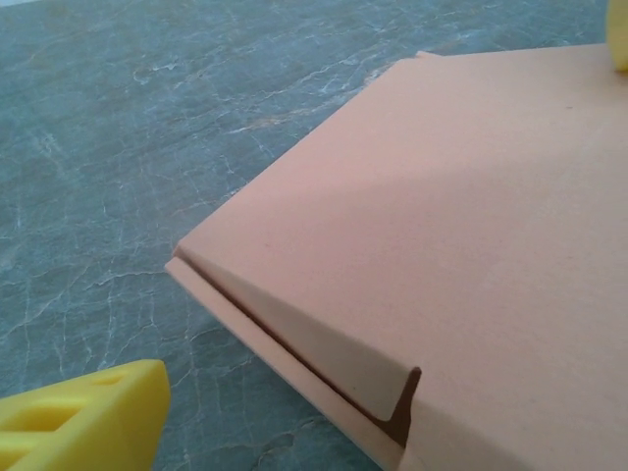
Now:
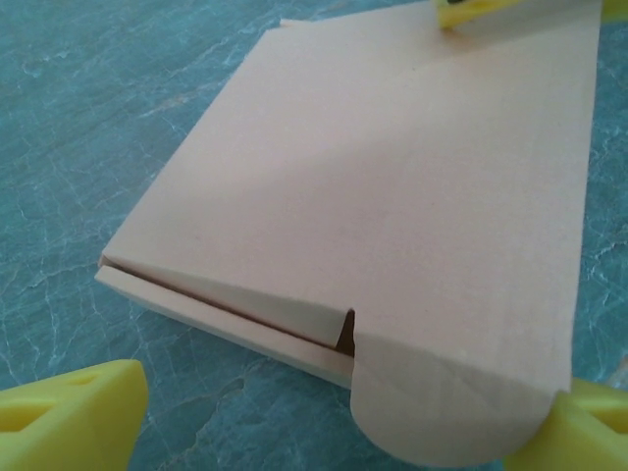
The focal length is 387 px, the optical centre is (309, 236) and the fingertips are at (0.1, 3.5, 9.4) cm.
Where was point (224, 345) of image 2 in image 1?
[278, 391]
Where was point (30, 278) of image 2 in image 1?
[98, 275]
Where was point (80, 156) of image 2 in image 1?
[168, 163]
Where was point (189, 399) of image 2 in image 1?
[231, 445]
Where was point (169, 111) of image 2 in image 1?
[259, 130]
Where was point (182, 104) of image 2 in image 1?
[272, 125]
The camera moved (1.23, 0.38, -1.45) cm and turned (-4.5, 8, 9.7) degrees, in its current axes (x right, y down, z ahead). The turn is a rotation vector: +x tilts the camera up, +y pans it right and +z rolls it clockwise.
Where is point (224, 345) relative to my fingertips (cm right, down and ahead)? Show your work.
Match in image 1: (278, 391)
Lens distortion: small
Without the rotation = (278, 391) rotated by (4.5, -8, -9.7) degrees = (249, 366)
Disparity in x = 249 − 224 = 25 px
Pixels from centre = 249 − 309 = -60 px
Depth = (focal length × move right − pixels from centre × move ahead) / disparity = (387 × 1.23 − (-60) × (-1.45)) / 25 = (476.01 − 87) / 25 = 389.01 / 25 = 15.6 cm
Right of the camera = (x − centre x) × depth / focal length = (224 − 309) × 15.6 / 387 = -3.4 cm
Down from the camera = (y − centre y) × depth / focal length = (345 − 236) × 15.6 / 387 = 4.4 cm
Offset = (right, down, depth) − fingertips = (-3.4, 4.4, 15.6) − (0.1, 3.5, 9.4) = (-3.5, 0.9, 6.2) cm
If I closed now, would that point be between the fingertips? no
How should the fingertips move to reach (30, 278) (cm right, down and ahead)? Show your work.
Match in image 1: (98, 275)
Lens distortion: small, but the shift is too small to rely on once the turn is undone
Depth ≈ 18.7 cm
Right of the camera = (x − centre x) × depth / focal length = (30 − 309) × 18.7 / 387 = -13.5 cm
Down from the camera = (y − centre y) × depth / focal length = (278 − 236) × 18.7 / 387 = 2.0 cm
Offset = (right, down, depth) − fingertips = (-13.5, 2.0, 18.7) − (0.1, 3.5, 9.4) = (-13.6, -1.5, 9.3) cm
If I closed now, would that point be between the fingertips? no
